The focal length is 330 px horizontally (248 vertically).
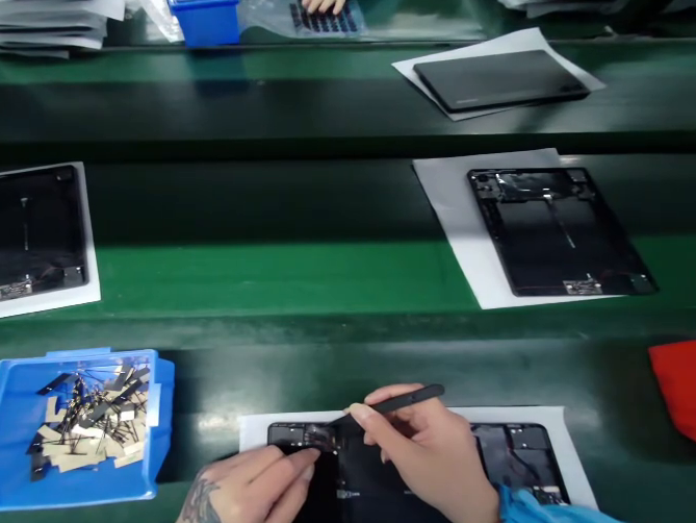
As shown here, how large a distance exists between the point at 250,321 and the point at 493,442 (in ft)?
0.854

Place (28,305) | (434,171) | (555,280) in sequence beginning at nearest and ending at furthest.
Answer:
(28,305), (555,280), (434,171)

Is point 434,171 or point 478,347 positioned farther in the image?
point 434,171

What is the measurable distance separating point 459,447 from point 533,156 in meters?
0.496

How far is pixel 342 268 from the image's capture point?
0.387 meters

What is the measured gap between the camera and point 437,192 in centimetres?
47.0

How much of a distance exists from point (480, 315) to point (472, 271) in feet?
0.239

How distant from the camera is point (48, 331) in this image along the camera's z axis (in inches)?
10.99

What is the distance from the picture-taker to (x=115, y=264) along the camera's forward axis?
1.136 ft

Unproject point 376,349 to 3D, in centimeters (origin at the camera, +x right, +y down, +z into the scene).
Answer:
(2.7, 11.6, 32.6)

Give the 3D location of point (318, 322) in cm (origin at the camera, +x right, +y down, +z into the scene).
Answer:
(-3.1, 8.4, 33.3)

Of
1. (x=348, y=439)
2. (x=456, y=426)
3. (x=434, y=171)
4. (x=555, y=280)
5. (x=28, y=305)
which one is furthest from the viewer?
(x=434, y=171)

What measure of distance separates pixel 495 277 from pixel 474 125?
0.656 meters

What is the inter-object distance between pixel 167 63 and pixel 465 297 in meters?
0.746

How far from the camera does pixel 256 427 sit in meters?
0.260

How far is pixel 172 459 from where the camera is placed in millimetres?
238

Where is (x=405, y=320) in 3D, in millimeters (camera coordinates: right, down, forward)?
(57, 82, 351)

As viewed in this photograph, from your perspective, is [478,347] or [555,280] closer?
[478,347]

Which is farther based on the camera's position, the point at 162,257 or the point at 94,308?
the point at 162,257

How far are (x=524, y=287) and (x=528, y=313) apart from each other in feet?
0.137

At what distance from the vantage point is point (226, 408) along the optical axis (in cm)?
26.7

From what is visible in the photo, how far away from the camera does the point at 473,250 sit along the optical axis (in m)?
0.429

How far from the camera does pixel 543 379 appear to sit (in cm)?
34.1
